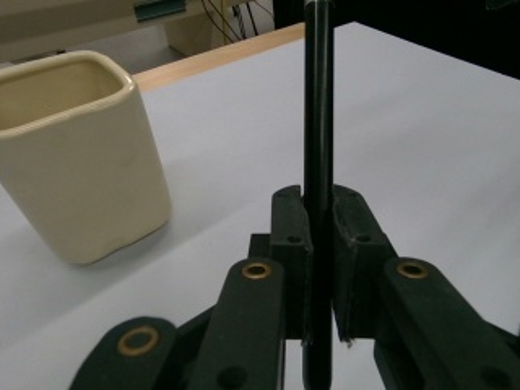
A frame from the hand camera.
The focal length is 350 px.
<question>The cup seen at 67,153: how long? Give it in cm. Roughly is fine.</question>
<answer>13</answer>
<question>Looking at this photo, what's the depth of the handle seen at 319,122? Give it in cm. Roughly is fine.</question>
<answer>8</answer>
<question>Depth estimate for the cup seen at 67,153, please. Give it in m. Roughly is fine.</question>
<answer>0.18</answer>
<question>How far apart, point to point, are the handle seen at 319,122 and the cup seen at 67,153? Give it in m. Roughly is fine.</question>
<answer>0.15</answer>
